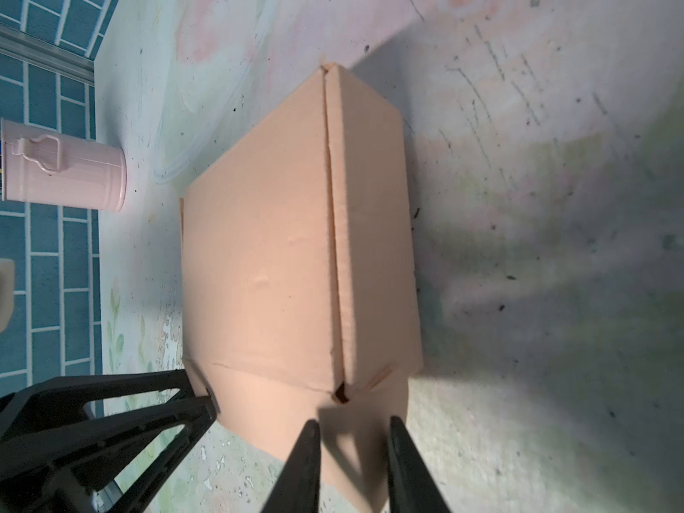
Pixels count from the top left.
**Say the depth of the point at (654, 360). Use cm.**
Approximately 8.3 centimetres.

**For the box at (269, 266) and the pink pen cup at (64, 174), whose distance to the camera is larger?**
The pink pen cup is further away.

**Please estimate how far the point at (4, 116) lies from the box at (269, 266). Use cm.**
72.7 centimetres or so.

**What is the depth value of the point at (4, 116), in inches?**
I'd say 20.4 inches.

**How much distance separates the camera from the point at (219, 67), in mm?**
257 millimetres or so.

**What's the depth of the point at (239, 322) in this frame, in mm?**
Approximately 133 millimetres.

